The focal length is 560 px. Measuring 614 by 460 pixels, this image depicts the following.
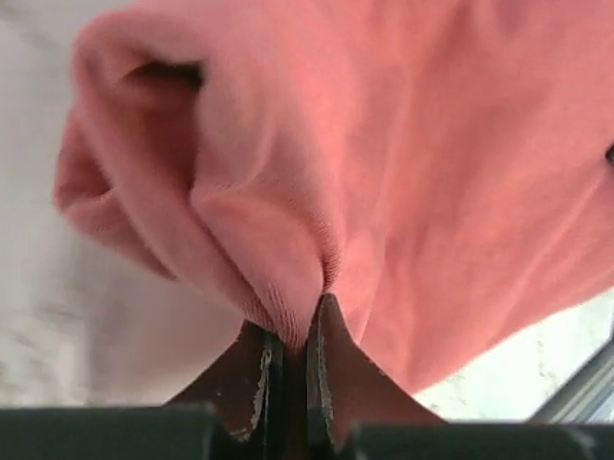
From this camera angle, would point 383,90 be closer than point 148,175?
No

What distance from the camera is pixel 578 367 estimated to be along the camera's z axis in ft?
2.066

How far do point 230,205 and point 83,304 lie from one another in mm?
122

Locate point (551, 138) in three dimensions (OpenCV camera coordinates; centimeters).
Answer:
(8.4, -3.2, 19.3)

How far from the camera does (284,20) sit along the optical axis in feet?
0.416

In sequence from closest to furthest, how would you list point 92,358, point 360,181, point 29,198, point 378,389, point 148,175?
point 378,389
point 148,175
point 360,181
point 29,198
point 92,358

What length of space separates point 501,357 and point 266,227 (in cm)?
41.4

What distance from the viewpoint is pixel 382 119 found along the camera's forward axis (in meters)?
0.164

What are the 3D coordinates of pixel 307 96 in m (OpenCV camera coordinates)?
(0.000, -0.031, 0.130)

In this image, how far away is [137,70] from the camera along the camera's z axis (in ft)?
0.374

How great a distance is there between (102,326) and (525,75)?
0.177 m

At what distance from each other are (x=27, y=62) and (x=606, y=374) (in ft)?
2.457

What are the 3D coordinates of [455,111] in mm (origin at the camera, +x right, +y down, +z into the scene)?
(48, -38, 181)

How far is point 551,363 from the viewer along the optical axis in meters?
0.565

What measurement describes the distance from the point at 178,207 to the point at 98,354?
130 millimetres

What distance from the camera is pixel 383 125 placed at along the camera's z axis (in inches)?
6.49

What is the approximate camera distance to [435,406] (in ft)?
1.381

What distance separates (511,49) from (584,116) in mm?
42

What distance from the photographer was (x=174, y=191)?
11.5cm

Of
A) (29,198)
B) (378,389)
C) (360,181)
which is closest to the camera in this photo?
(378,389)

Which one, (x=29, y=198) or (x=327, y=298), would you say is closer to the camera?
(x=327, y=298)

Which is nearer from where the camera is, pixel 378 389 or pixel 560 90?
pixel 378 389

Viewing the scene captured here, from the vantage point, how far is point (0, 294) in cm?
18.8
